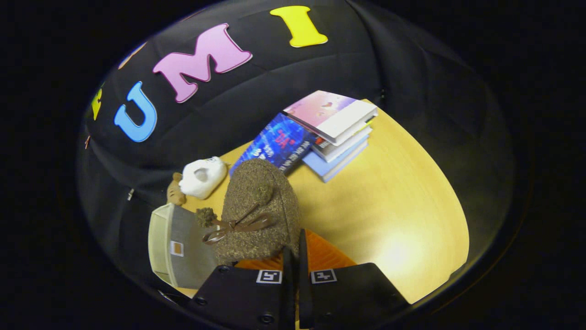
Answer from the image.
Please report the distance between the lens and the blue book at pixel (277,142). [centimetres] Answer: Around 37.0cm
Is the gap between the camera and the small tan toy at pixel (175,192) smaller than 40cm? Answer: No
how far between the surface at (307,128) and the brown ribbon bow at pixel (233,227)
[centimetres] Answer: Around 34.0cm
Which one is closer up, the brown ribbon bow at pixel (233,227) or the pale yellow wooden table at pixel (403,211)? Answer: The brown ribbon bow
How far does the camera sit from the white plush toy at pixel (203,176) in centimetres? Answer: Around 42.1cm
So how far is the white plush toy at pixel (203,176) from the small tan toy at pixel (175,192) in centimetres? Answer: Around 34.8cm
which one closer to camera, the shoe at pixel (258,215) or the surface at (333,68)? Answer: The shoe at pixel (258,215)
